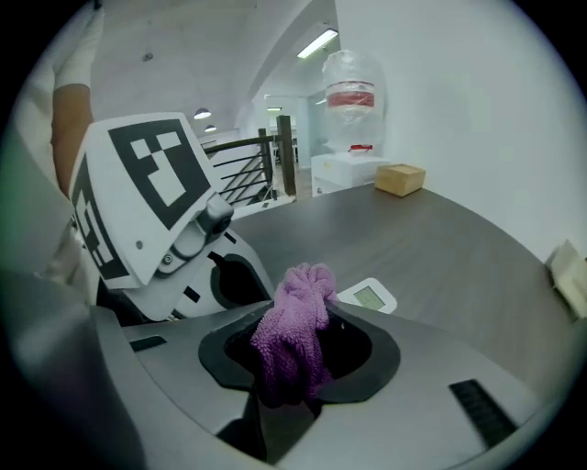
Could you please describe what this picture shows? A gripper holds a fuzzy purple cloth above a dark table, with a black-and-white patterned device on the left and a small tan box and a large clear water bottle in the background.
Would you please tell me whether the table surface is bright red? No, the table surface is dark grey.
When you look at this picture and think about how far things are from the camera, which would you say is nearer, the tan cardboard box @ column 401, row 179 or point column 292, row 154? the tan cardboard box @ column 401, row 179
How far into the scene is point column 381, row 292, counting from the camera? 0.159 m
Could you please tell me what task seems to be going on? Handling a purple cloth with a gripper
